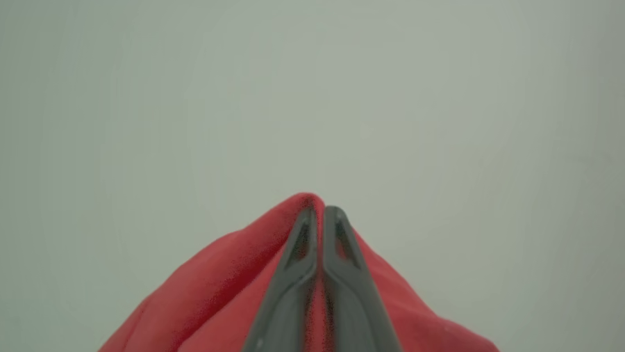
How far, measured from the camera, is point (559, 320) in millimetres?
485

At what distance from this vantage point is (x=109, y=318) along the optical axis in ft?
1.36

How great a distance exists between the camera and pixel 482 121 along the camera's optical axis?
1.679 ft

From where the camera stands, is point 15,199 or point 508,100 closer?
point 15,199

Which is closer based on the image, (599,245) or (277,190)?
(277,190)

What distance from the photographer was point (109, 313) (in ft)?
1.37

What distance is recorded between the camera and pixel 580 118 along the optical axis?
52.1cm

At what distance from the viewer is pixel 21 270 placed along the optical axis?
0.41m

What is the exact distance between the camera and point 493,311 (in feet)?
1.56

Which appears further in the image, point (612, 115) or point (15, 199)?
point (612, 115)

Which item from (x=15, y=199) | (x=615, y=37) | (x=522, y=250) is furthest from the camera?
(x=615, y=37)

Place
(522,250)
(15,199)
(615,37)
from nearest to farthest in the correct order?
1. (15,199)
2. (522,250)
3. (615,37)

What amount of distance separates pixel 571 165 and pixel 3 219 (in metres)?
0.81

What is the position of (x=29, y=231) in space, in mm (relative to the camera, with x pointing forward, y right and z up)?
(419, -364, -70)

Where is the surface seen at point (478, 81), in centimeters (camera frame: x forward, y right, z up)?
(51.8, 25.1, 14.2)

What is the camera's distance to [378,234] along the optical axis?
469mm

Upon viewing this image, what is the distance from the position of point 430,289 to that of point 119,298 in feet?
1.39

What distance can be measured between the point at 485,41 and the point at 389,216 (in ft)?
1.02

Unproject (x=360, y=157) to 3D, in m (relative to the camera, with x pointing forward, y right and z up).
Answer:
(0.483, 0.068, 0.026)

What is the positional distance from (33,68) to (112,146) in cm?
14.9

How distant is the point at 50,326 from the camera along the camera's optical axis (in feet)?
1.33

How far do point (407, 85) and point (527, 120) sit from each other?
199 mm

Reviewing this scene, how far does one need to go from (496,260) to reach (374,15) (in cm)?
40.4
